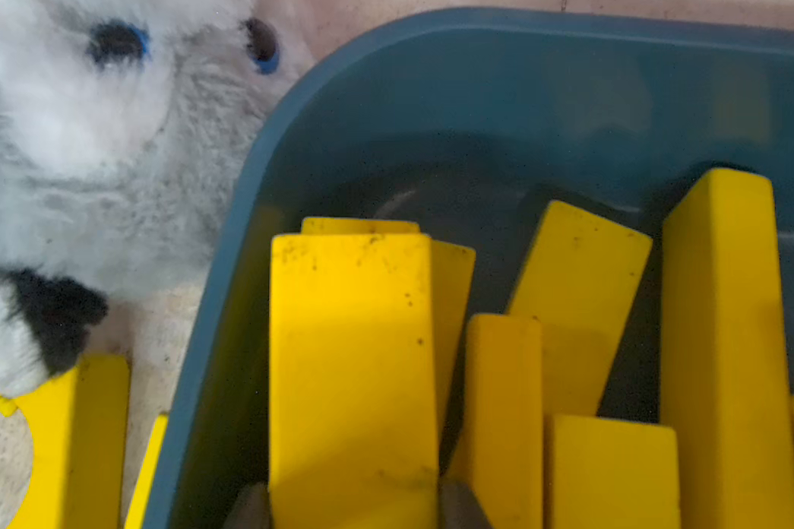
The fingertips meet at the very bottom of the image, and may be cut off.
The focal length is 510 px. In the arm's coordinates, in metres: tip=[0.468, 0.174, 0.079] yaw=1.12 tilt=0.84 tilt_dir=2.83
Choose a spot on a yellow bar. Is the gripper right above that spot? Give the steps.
Yellow bar: at (723, 346)
Spot straight below the gripper: (354, 528)
Gap right in the picture ~ 0.080 m
Gap up in the picture ~ 0.033 m
Picture right, in the arm's axes = (cos(yaw), sin(yaw)) = (cos(1.12), sin(1.12)) = (0.436, 0.900)
Picture up, in the arm's axes = (-sin(yaw), cos(yaw)) = (-0.900, 0.436)
Move = gap right * picture right + gap up * picture up = 0.080 * (0.436, 0.900) + 0.033 * (-0.900, 0.436) = (0.005, 0.086) m
Goal = tip + move = (0.468, 0.174) + (0.005, 0.086) = (0.473, 0.260) m
Length of the move = sqrt(0.005**2 + 0.086**2) = 0.086 m
Lined up (within 0.02 m)? 0.086 >= 0.02, so no
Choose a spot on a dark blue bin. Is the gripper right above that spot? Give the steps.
Dark blue bin: at (476, 112)
Spot straight below the gripper: (354, 528)
Gap right in the picture ~ 0.031 m
Gap up in the picture ~ 0.094 m
Picture right, in the arm's axes = (cos(yaw), sin(yaw)) = (cos(1.12), sin(1.12)) = (0.436, 0.900)
Picture up, in the arm's axes = (-sin(yaw), cos(yaw)) = (-0.900, 0.436)
Move = gap right * picture right + gap up * picture up = 0.031 * (0.436, 0.900) + 0.094 * (-0.900, 0.436) = (-0.071, 0.069) m
Goal = tip + move = (0.468, 0.174) + (-0.071, 0.069) = (0.397, 0.243) m
Length of the move = sqrt((-0.071)**2 + 0.069**2) = 0.099 m
Lined up (within 0.02 m)? 0.099 >= 0.02, so no
